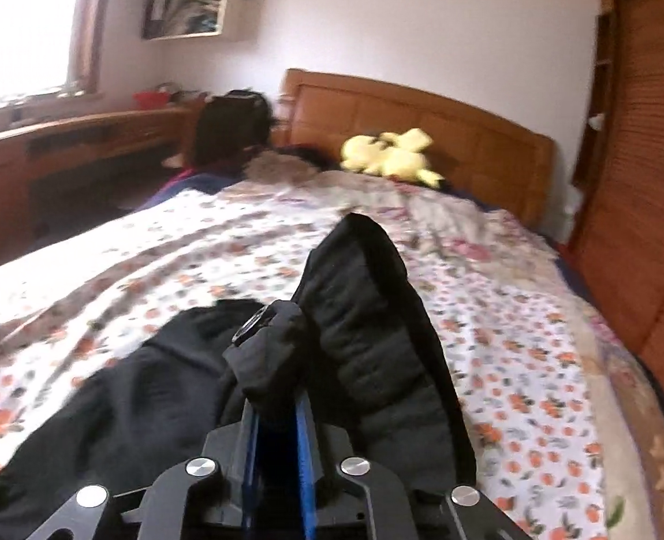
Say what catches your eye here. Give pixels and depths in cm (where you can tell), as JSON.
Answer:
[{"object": "bed", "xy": [512, 356], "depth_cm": 62.4}, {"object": "coat", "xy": [142, 396], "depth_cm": 34.7}, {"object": "sleeve", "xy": [373, 321]}, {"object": "bunched cuff", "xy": [275, 344]}]

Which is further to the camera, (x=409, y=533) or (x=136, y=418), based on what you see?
(x=136, y=418)

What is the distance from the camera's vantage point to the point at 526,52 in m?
1.46

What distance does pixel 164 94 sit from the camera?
69.47 inches

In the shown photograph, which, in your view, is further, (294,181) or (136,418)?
(294,181)

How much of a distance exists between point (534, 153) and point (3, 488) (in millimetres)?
2173

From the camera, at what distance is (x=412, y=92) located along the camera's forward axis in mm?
1674

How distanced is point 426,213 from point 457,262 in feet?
1.38

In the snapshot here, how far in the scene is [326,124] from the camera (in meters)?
1.78

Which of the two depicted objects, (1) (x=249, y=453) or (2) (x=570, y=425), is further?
(2) (x=570, y=425)

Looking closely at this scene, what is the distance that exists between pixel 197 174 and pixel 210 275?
2.452 ft

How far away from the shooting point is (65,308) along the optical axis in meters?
0.46

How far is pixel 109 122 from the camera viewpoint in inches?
49.63

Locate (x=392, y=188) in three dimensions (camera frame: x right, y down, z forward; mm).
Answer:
(266, -354, 1507)

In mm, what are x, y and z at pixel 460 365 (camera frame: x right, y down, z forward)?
(225, 157, 568)

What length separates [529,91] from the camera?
60.64 inches

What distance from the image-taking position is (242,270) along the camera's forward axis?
27.89 inches

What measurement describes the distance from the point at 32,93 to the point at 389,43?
1855 millimetres
